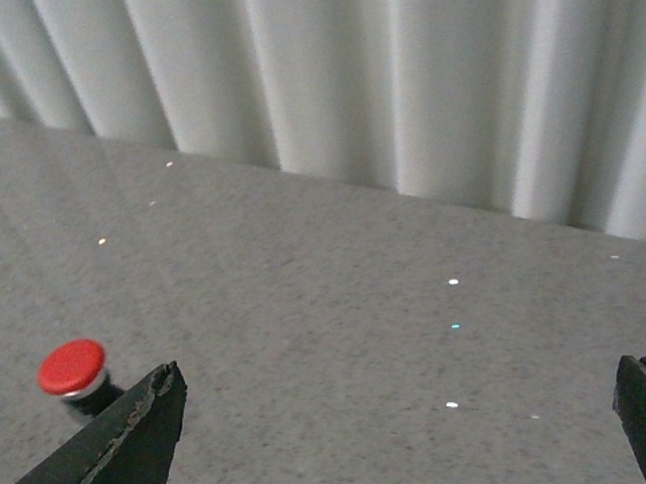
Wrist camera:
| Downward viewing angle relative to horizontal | 38 degrees |
